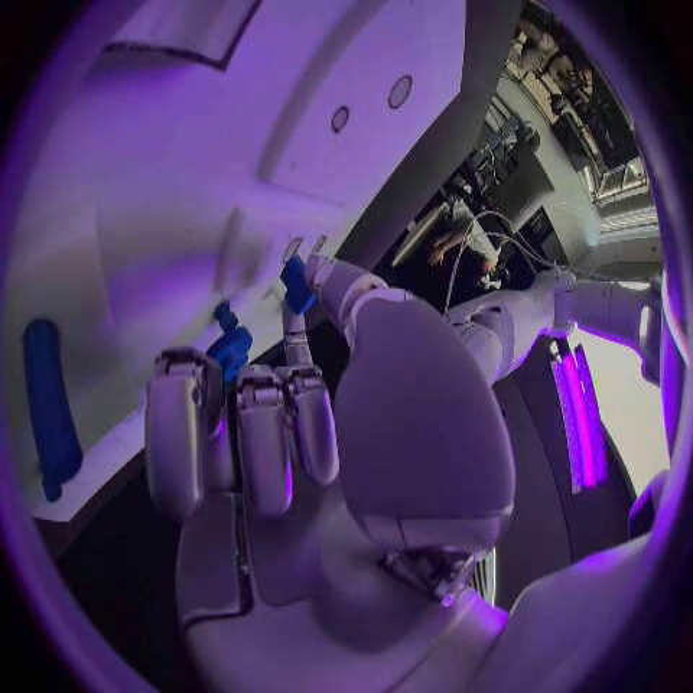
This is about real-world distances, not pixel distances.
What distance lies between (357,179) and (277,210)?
79mm

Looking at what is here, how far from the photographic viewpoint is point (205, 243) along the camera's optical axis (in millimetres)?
81

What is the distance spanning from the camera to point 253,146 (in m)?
0.063

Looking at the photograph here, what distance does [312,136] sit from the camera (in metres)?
0.076

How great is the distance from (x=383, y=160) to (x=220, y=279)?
0.511ft

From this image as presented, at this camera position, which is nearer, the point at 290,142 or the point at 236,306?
the point at 290,142

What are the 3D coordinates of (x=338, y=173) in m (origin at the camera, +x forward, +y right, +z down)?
(0.117, -0.001, -0.098)

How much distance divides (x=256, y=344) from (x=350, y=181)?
0.200 metres

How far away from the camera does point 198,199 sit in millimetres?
61

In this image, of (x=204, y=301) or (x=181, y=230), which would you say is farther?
(x=204, y=301)

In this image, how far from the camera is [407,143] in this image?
0.469 feet

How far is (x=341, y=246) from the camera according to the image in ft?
0.807

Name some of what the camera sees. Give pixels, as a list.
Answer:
- long blue bar [49,412]

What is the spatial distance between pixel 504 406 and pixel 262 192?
94.29 inches

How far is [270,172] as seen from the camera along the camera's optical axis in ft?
0.260

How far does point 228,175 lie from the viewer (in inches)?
2.54

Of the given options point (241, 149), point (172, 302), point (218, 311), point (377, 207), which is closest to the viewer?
point (241, 149)

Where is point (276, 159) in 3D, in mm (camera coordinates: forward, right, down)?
(75, -31, -73)
